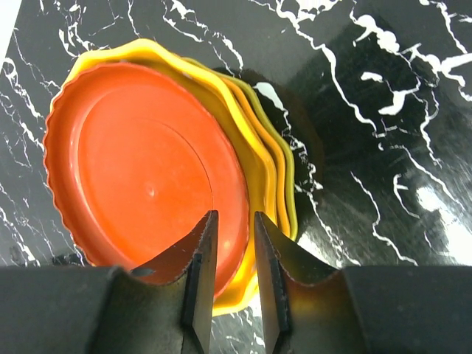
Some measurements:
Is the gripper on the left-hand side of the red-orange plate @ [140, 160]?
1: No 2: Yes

1

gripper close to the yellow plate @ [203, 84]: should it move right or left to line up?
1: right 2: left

2

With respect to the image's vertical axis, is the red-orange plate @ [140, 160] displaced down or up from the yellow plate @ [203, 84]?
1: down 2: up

1

